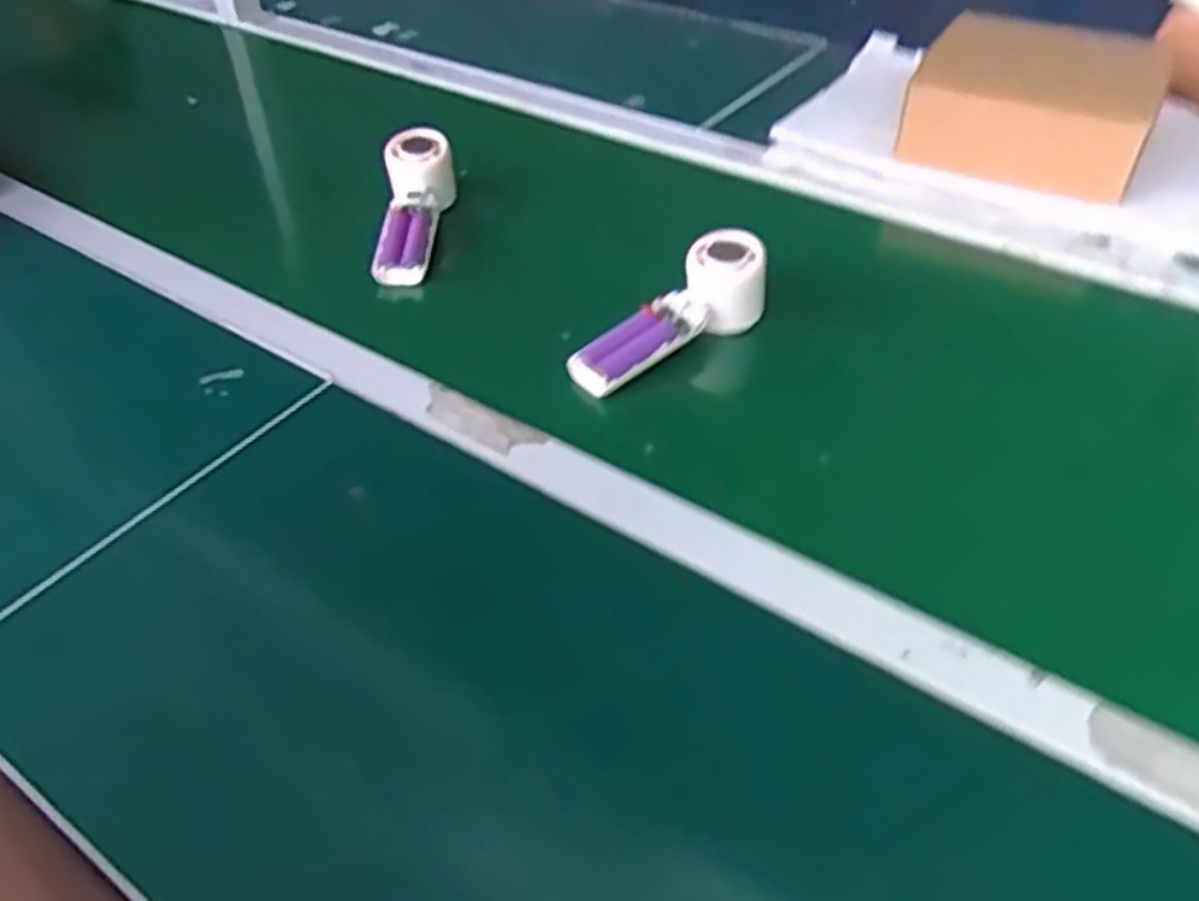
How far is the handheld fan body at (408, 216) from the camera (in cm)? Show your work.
Opposite edges: (425, 126), (407, 287)
Real span: about 14.1 cm
Span in pixels = sqrt((425 - 407)^2 + (287 - 126)^2) = 162 px
Focal length: about 940 px
Distance from the camera = focal length * real span / span in pixels = 940 * 14.1 / 162 = 81.8 cm
